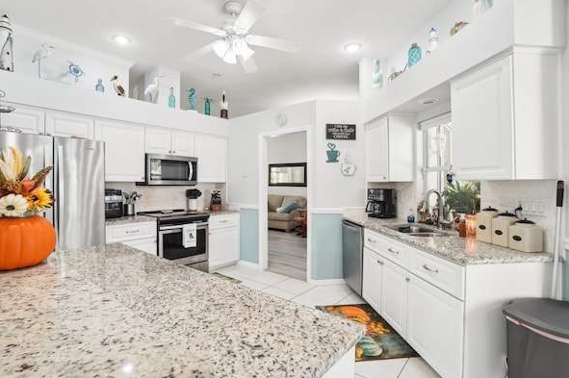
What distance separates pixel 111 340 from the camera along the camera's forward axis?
24.7 inches

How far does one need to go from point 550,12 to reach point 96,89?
4321 millimetres

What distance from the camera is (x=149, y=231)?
3510 mm

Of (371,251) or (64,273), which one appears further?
(371,251)

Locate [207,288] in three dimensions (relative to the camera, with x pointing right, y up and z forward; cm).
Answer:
(-29, -38, 108)

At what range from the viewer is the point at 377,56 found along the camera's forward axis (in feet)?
12.4

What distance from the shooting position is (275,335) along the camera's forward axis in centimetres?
75

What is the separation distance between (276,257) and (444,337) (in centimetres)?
349

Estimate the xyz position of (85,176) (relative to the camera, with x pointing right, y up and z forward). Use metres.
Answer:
(-2.03, 0.13, 2.86)

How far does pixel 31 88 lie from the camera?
2.90 metres

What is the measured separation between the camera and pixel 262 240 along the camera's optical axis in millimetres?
4456

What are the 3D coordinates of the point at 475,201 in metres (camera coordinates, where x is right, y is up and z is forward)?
(1.79, -0.12, 2.72)

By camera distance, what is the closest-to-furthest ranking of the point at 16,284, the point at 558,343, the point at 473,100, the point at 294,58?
the point at 16,284 < the point at 558,343 < the point at 473,100 < the point at 294,58

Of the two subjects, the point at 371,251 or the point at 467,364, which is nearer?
the point at 467,364

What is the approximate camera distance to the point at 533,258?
69.0 inches

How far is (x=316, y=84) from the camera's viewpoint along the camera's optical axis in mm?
4848

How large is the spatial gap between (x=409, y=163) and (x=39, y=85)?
4.19 m

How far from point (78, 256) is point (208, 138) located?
11.0ft

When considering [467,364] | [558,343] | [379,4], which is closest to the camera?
[558,343]

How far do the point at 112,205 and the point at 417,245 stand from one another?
342 cm

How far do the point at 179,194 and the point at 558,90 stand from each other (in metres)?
4.39

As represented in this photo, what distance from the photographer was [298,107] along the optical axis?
13.1ft

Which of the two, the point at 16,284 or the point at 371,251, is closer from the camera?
the point at 16,284
